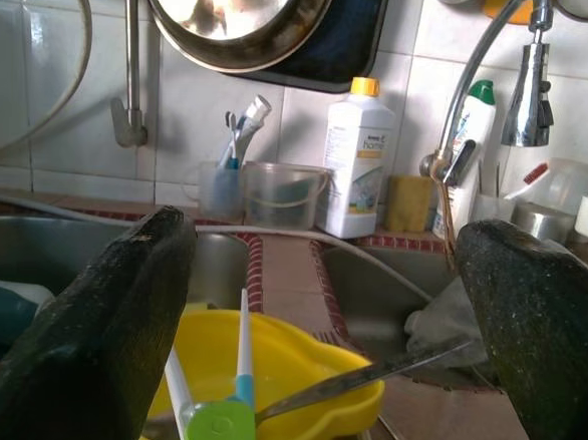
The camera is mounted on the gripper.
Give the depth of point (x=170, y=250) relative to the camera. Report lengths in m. Looks like 0.082 m.
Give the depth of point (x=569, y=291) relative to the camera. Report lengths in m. Looks like 0.066 m.
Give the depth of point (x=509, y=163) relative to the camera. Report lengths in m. Looks like 0.672 m.
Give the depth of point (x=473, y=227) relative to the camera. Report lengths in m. Looks like 0.096 m.
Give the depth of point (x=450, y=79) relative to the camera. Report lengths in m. Looks like 0.626 m.
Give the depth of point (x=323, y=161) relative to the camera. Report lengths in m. Looks like 0.602 m.
